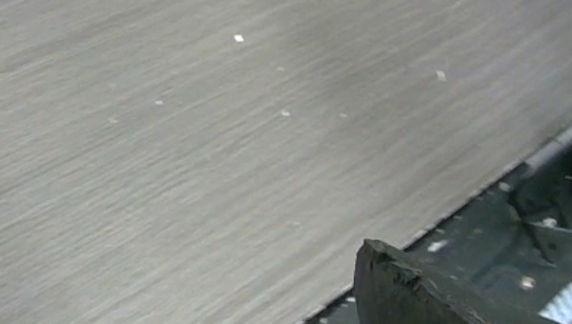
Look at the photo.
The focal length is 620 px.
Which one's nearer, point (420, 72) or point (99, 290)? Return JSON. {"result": "point (99, 290)"}
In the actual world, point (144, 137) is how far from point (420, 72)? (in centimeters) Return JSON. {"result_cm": 24.7}
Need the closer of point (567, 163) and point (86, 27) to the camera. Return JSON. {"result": "point (86, 27)"}
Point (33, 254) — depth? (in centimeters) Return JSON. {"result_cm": 33.2}
